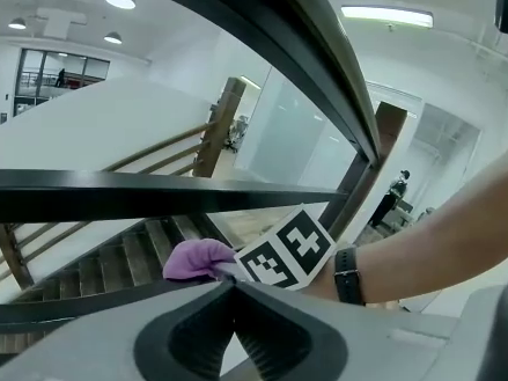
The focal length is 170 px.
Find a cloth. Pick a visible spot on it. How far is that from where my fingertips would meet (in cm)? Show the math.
Where the fingertips would meet: at (243, 278), depth ≈ 11.0 cm
Cloth: at (190, 259), depth ≈ 28.7 cm
Ahead = object depth - fingertip depth = 28.7 - 11.0 = 17.7 cm
Right of the fingertips ≈ -7.8 cm
Down from the fingertips ≈ 5.2 cm
Straight-line distance = √(ahead² + right² + down²) = √(17.7² + (-7.8)² + 5.2²) = 20.0 cm
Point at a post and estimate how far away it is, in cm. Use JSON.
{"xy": [221, 119], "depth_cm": 160.0}
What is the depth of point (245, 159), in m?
3.597
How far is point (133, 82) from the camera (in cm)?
111.5
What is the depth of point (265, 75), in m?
2.882
